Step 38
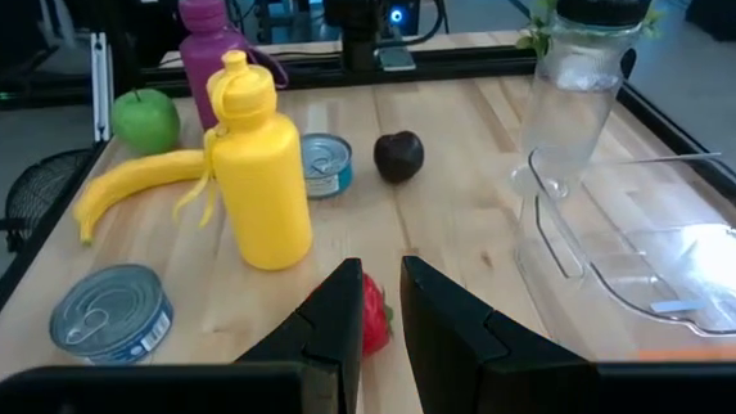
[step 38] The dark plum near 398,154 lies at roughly 45.5cm from the camera.
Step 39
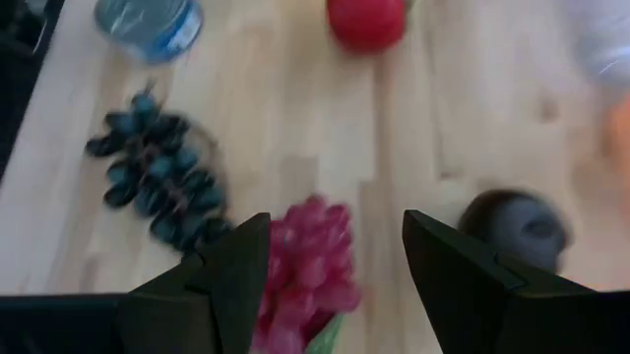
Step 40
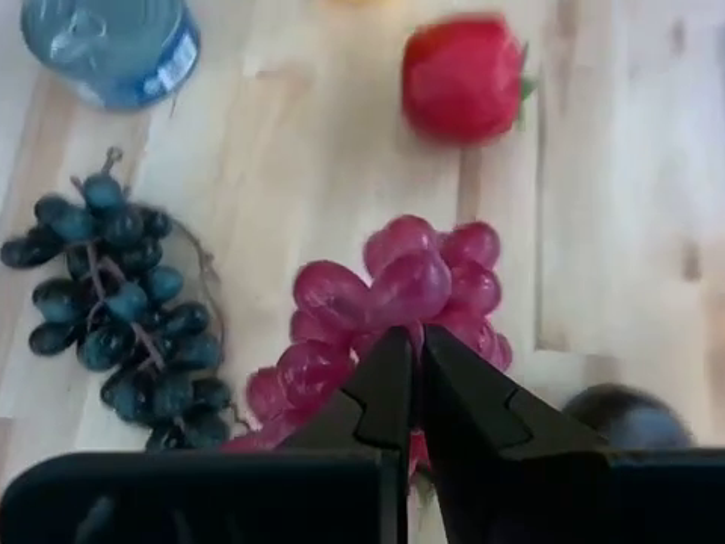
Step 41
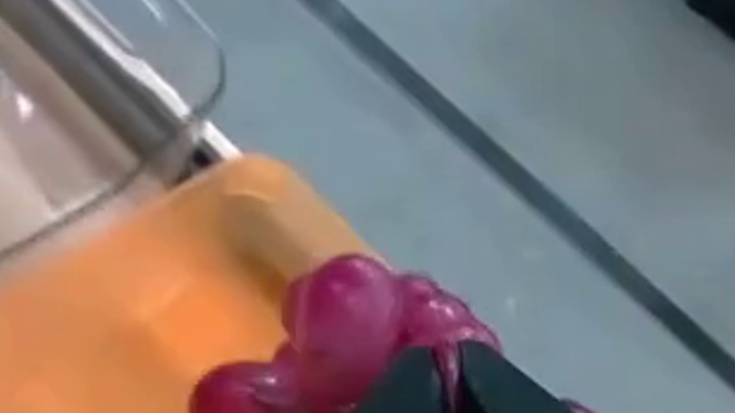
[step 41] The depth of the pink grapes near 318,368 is 12.1cm.
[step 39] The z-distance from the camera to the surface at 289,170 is 24.6cm.
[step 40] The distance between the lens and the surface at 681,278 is 25.3cm.
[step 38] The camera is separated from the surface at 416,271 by 9.5cm.
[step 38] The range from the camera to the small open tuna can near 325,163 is 46.5cm.
